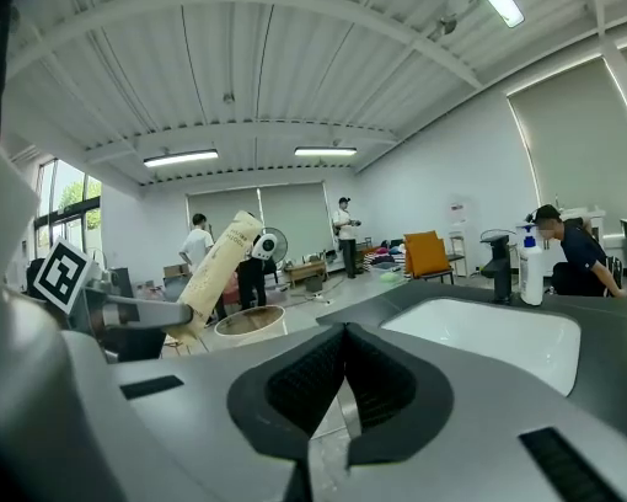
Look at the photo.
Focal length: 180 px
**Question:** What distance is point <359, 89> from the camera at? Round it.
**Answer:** 194 cm

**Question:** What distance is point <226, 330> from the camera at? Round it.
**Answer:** 158 cm

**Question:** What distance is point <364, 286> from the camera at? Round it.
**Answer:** 344 cm

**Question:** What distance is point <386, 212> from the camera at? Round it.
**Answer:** 425 cm

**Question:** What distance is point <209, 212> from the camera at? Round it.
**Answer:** 428 cm

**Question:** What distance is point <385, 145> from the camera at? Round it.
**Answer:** 359 cm

